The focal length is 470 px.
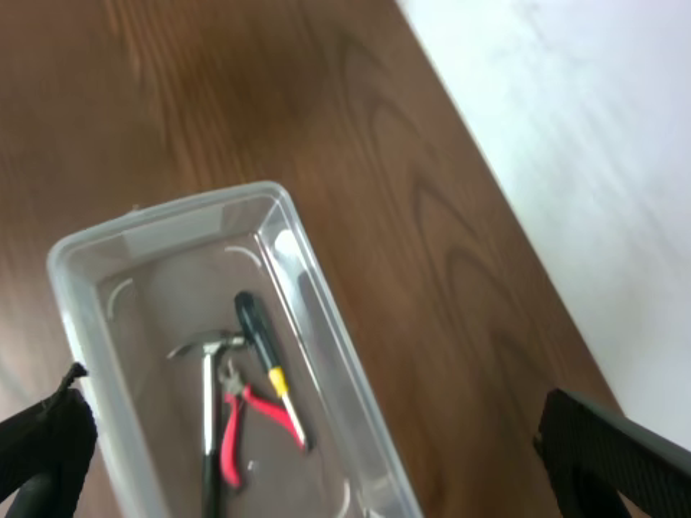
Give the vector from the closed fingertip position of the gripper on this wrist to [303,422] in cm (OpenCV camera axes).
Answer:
(-3.3, 11.7, 33.7)

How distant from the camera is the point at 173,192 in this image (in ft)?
1.48

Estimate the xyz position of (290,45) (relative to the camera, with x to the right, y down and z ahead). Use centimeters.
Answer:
(-6.5, -25.0, 54.0)

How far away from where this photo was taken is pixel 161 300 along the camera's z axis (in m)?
0.42

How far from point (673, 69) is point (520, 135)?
0.522 feet

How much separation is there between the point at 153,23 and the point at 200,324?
33.2 centimetres

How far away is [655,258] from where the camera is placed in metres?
0.45

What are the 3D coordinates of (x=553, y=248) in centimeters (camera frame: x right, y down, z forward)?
(23.4, -1.2, 54.5)

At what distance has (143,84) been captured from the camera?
0.47 metres

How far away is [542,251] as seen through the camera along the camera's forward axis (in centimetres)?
56.1

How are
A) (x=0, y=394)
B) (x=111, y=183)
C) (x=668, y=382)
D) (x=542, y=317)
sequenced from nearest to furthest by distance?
(x=0, y=394) < (x=111, y=183) < (x=668, y=382) < (x=542, y=317)

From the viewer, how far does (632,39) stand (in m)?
0.39

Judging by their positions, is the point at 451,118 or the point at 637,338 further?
the point at 451,118

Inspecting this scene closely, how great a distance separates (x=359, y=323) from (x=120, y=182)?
274mm

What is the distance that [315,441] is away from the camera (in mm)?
433

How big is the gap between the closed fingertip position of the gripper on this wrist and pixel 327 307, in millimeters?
272

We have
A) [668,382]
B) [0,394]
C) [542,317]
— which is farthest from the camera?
[542,317]

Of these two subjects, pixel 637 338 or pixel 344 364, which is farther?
pixel 637 338

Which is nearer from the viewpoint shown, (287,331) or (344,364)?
(344,364)

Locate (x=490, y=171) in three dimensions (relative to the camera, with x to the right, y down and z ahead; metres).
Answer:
(0.177, -0.107, 0.588)

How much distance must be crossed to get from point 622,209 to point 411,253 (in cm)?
20.4

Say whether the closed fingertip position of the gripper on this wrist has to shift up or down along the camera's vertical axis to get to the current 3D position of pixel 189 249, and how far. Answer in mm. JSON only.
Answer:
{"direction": "up", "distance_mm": 43}

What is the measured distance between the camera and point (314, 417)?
436mm

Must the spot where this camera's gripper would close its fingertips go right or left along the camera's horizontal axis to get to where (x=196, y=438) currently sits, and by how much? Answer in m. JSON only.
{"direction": "left", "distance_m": 0.124}

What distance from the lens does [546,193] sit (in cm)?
52.3

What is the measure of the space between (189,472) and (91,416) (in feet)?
1.12

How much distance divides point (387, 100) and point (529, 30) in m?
0.17
